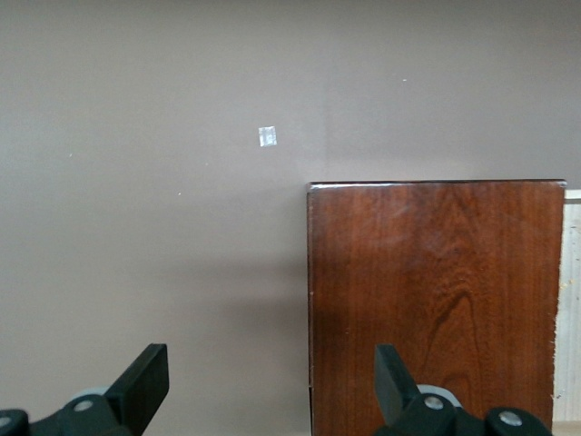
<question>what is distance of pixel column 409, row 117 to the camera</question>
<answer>548 millimetres</answer>
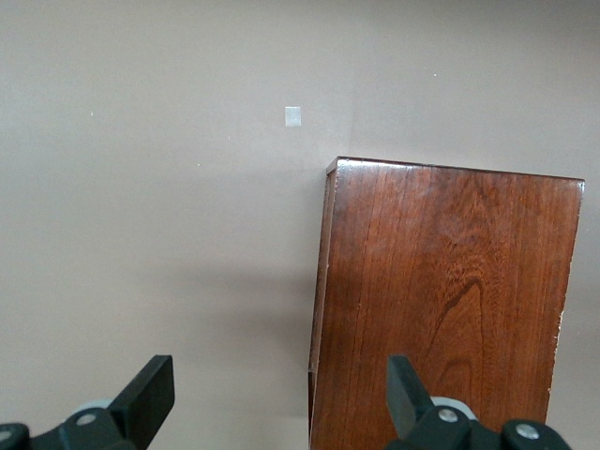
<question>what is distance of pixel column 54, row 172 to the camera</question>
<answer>572 millimetres</answer>
